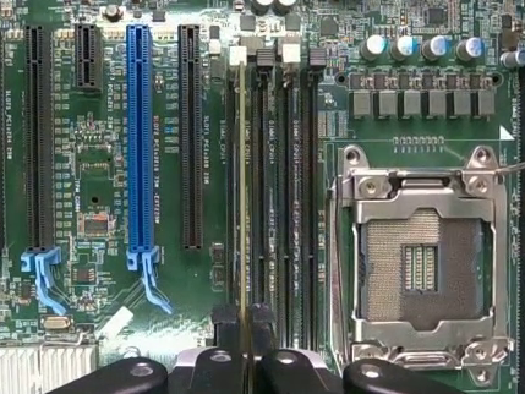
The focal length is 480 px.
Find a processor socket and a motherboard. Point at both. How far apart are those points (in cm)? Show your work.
Processor socket: pixel (427, 304), depth ~ 20.1 cm
Motherboard: pixel (200, 124), depth ~ 19.6 cm
Difference across the image ~ 12.1 cm
Depth difference = 20.1 - 19.6 = 0.5 cm
Straight-line distance = sqrt(difference across the image**2 + depth difference**2) = sqrt(12.1**2 + 0.5**2) = 12.1 cm
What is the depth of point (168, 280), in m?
0.201
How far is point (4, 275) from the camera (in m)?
0.199
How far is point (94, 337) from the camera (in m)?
0.200
